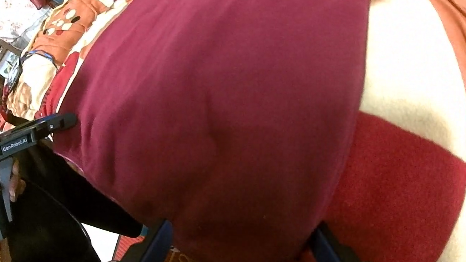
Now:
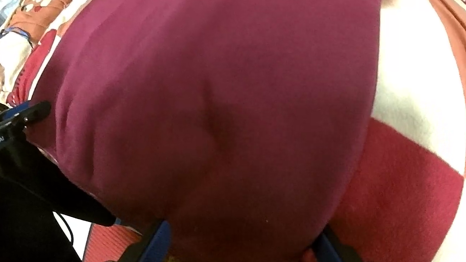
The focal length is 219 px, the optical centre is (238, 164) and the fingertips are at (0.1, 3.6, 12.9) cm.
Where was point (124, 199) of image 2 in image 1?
[139, 202]
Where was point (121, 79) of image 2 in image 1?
[136, 95]
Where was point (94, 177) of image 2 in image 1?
[115, 183]
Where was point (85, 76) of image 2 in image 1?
[106, 95]
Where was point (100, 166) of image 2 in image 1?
[120, 173]
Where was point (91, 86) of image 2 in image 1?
[112, 103]
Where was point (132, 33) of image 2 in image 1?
[145, 54]
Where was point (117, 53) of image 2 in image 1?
[133, 73]
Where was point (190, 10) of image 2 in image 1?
[192, 30]
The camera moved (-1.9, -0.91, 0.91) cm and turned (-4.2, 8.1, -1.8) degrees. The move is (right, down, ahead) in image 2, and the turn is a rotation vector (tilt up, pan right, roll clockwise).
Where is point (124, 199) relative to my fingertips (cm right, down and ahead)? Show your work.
Same point in image 1: (139, 202)
Lens distortion: too large to triangulate
Depth ≈ 13.6 cm
Right of the camera ≈ -7.9 cm
Down from the camera ≈ 2.5 cm
From the fingertips = (right, down, depth) − fingertips = (-7.9, 2.5, 13.6) − (0.1, 3.6, 12.9) = (-8.0, -1.1, 0.7) cm
Between the fingers? no
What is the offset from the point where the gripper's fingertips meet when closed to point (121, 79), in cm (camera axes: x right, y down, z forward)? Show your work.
Same point in image 1: (136, 95)
Lens distortion: too large to triangulate
Depth ≈ 13.5 cm
Right of the camera ≈ -8.6 cm
Down from the camera ≈ -6.2 cm
From the fingertips = (right, down, depth) − fingertips = (-8.6, -6.2, 13.5) − (0.1, 3.6, 12.9) = (-8.7, -9.8, 0.6) cm
Between the fingers? no
